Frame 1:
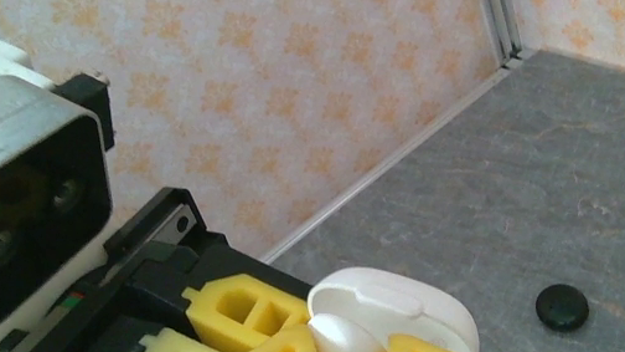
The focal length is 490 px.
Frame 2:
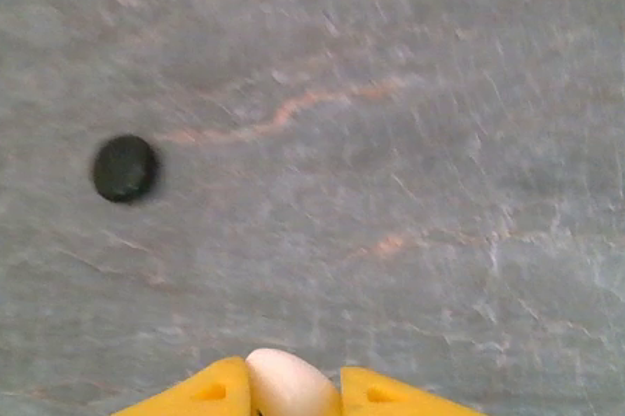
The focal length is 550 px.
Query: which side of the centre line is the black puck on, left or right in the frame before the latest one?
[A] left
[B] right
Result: [B] right
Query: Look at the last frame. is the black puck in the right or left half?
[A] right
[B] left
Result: [B] left
